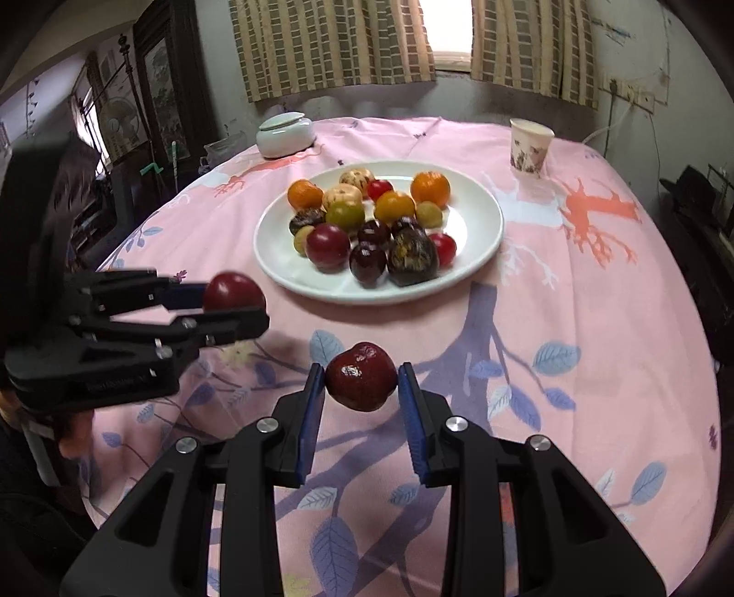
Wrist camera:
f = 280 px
Which is nearest the camera out of the smaller dark red cherry-like fruit at (361, 377) and the surface at (236, 111)? the smaller dark red cherry-like fruit at (361, 377)
Let me know whether the paper cup at (530, 145) is farther from the camera than 10 cm. Write 1 for yes and 0 for no. 1
I'd like to know which is nearer the camera: the surface at (551, 335) or the white lidded jar at (285, 133). the surface at (551, 335)
distance from camera to the surface at (343, 119)? Measure in cm. 68.0 cm
distance camera the surface at (467, 308)
Measure in cm. 21.4 cm
